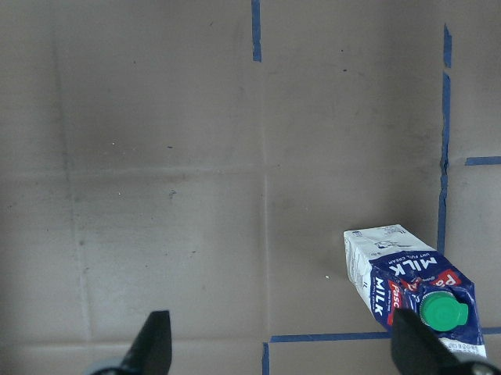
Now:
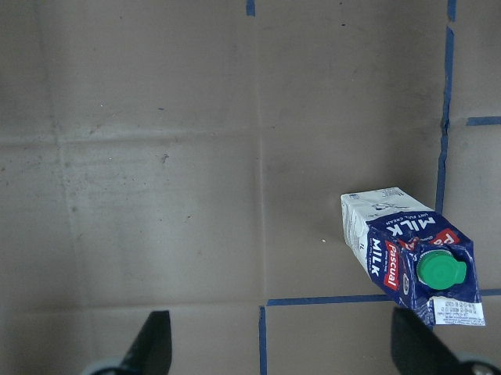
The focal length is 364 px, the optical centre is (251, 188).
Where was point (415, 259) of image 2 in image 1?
[417, 300]
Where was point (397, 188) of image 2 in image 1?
[399, 225]
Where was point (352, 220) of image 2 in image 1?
[355, 258]
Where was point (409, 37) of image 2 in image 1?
[408, 82]
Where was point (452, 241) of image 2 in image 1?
[453, 283]
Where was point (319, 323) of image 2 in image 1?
[323, 361]
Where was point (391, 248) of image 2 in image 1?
[394, 288]
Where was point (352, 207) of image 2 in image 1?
[355, 244]
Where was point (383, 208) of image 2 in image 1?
[385, 246]
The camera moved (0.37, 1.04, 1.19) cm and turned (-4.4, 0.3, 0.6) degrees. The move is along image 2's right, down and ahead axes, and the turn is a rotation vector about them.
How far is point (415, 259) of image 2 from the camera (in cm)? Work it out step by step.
In image 1: (417, 300)
Lens distortion: small
Without the rotation = (417, 300) rotated by (4.4, -0.3, -0.6) degrees = (412, 268)
Disparity in y = 268 - 259 = 9 px, too small to triangulate
Depth: about 29.5 cm
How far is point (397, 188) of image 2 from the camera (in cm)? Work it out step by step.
In image 1: (399, 225)
Lens distortion: small
Without the rotation = (399, 225) rotated by (4.4, -0.3, -0.6) degrees = (396, 195)
Disparity in y = 195 - 188 = 7 px, too small to triangulate
Depth: about 45.9 cm
